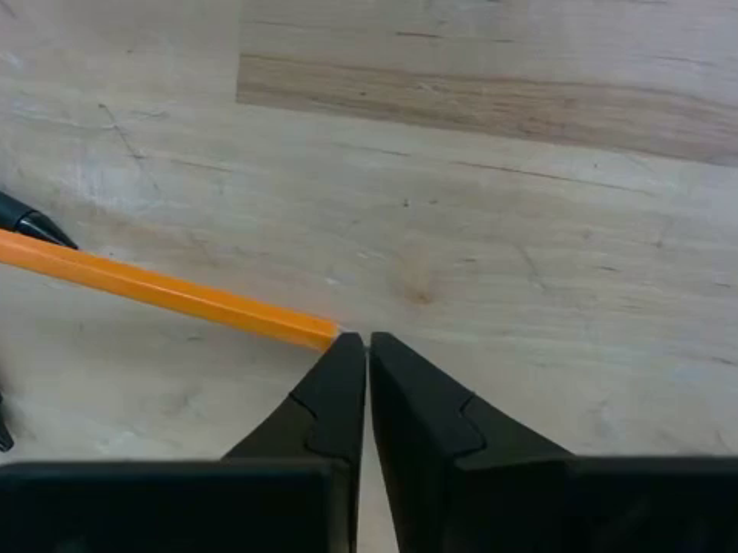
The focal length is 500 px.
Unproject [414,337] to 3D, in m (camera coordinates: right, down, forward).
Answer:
(0.010, 0.013, 0.110)

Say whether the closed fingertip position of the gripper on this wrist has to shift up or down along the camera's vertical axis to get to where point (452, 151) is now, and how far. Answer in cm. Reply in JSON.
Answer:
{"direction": "up", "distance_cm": 4.3}

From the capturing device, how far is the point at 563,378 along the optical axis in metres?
0.10

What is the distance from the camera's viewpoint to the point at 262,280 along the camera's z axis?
4.46 inches

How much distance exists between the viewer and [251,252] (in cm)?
11.2

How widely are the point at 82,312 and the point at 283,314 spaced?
0.06 meters

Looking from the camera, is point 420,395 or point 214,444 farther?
point 214,444

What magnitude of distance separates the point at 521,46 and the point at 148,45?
78 mm

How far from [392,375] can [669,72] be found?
0.233 ft

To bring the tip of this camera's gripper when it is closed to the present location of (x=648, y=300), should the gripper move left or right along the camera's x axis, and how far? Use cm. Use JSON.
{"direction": "right", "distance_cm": 5.1}

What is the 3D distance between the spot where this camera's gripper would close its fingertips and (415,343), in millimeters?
9

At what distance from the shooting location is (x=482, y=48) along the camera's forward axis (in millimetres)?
95

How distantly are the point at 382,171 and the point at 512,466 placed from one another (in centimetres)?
7.0

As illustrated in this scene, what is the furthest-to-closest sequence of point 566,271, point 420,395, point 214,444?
point 214,444 > point 566,271 > point 420,395

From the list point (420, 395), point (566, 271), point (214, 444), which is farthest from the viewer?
point (214, 444)

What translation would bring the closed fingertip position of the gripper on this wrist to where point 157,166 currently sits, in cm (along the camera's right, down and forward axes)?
(-5.0, -4.4, 0.2)

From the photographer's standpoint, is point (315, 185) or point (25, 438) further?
point (25, 438)

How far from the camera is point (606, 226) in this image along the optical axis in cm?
9.8

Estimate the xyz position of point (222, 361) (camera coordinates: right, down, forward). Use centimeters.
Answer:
(-3.6, 2.1, 12.0)

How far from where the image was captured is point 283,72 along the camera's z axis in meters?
0.10

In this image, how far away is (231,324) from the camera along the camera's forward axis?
10.9 cm

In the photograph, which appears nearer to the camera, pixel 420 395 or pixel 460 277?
pixel 420 395

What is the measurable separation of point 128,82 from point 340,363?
8.0 cm

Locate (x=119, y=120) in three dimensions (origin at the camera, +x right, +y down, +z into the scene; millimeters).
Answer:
(-58, -36, 111)

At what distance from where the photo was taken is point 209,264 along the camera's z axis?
11.5 cm

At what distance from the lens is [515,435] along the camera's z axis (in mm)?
65

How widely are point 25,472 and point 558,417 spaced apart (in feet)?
0.33
